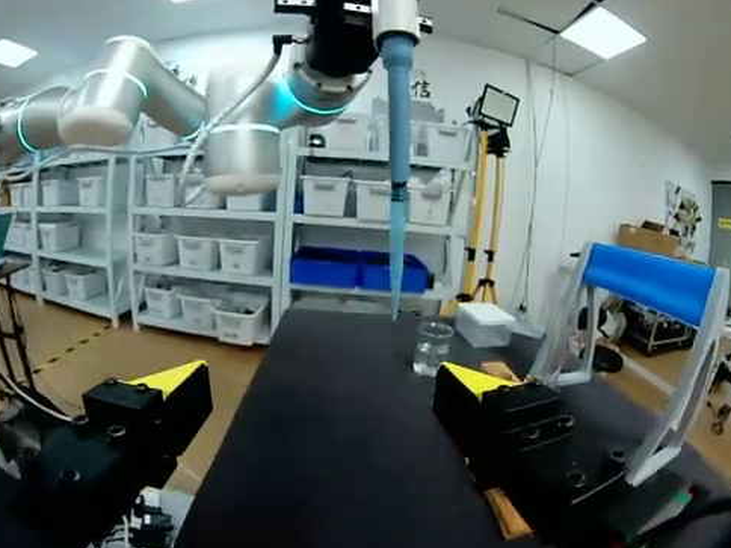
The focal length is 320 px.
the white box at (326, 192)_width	25.1 centimeters.
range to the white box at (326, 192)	186.0 centimeters.
